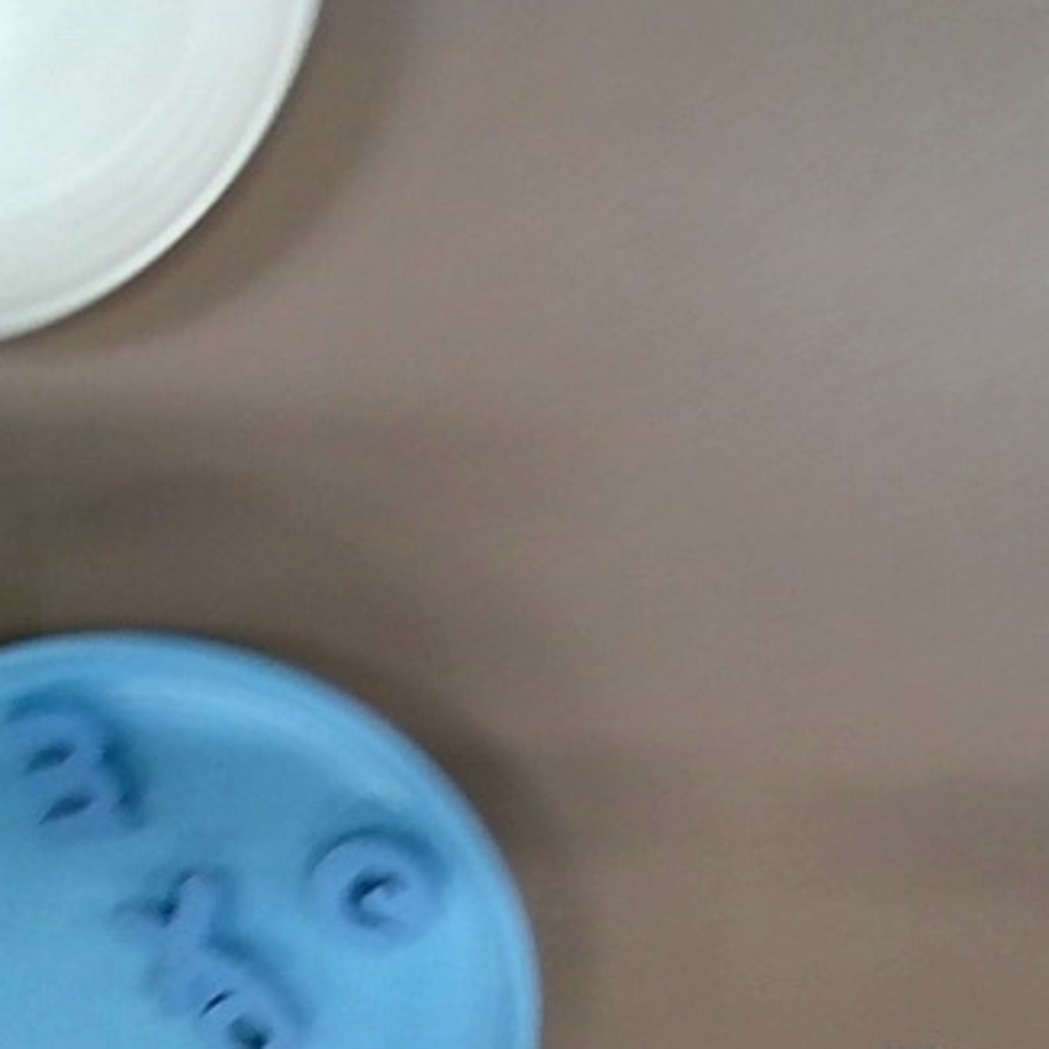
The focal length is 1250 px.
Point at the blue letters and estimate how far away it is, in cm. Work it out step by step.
Pixel: (210, 963)
Edges: (164, 1007), (249, 959)
Apparent size = √((249 − 164)² + (1007 − 959)²) = 98 px
Actual size ≈ 2.7 cm
Distance from the camera = focal length × actual size ÷ apparent size = 1250 × 2.7 ÷ 98 = 34.4 cm
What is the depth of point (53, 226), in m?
0.285
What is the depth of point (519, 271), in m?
0.301
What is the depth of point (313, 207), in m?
0.296
